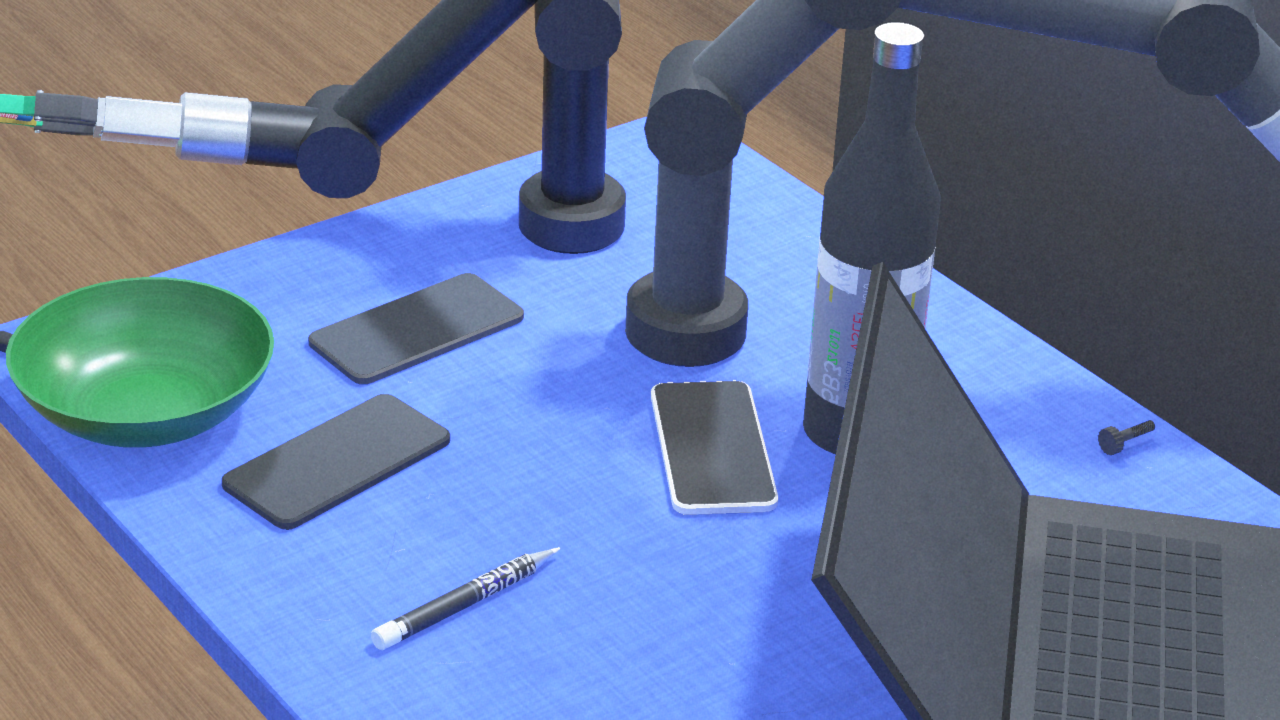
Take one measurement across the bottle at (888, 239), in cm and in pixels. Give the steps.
Physical size ≈ 7.5 cm
Endpoints: (820, 233), (935, 244)
Apparent size = √((935 − 820)² + (244 − 233)²) = 116 px
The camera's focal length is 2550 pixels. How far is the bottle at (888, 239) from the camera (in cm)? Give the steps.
Depth = focal length × physical size ÷ apparent size = 2550 × 7.5 ÷ 116 = 164.9 cm
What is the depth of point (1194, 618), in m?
1.581
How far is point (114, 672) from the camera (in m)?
2.537
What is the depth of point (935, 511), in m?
1.519
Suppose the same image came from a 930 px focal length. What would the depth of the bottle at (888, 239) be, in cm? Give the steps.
Depth = focal length × physical size ÷ apparent size = 930 × 7.5 ÷ 116 = 60.1 cm
